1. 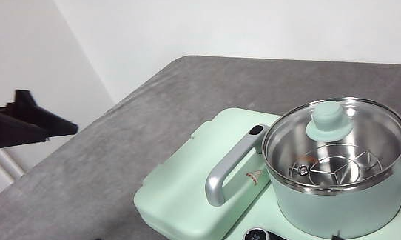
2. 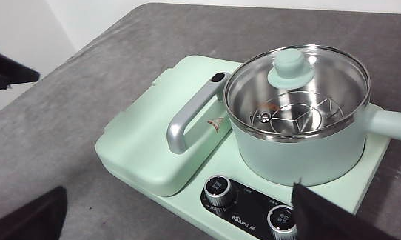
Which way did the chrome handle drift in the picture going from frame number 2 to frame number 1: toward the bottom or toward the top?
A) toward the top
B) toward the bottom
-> B
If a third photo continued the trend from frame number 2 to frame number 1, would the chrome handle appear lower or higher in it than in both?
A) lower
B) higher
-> A
